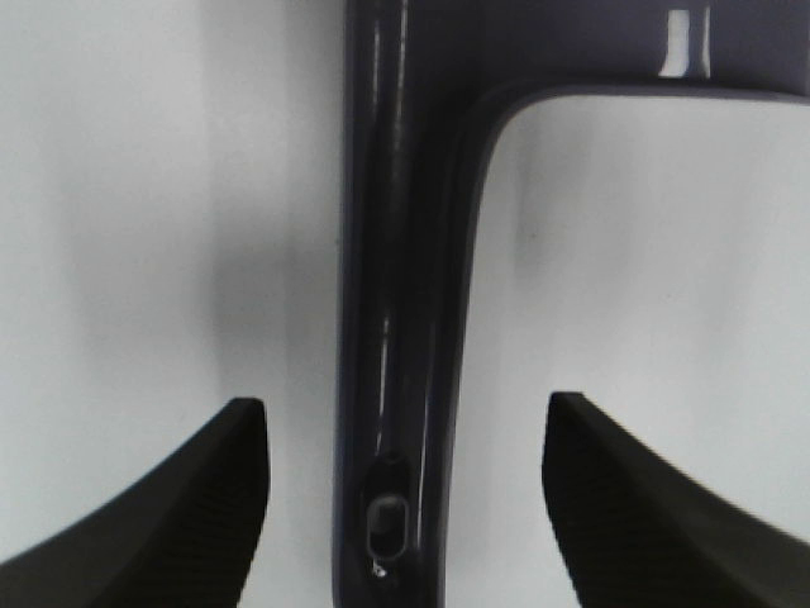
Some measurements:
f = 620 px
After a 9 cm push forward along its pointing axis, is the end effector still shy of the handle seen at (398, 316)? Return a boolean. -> False
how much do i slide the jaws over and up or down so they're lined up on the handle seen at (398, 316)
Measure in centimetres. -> 0.0 to the left, 0.5 up
